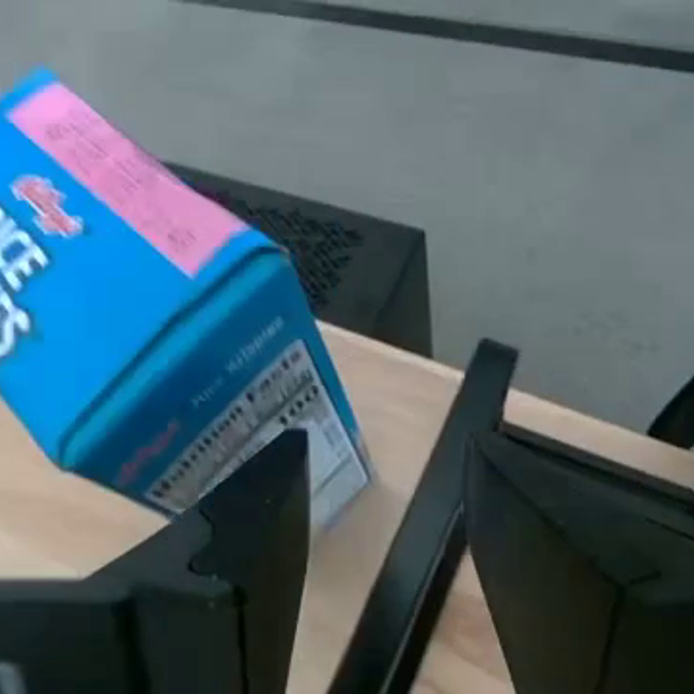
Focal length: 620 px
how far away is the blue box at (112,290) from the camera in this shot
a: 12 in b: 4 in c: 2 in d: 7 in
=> b
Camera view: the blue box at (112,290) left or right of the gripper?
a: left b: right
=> a
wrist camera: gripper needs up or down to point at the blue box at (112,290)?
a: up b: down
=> a
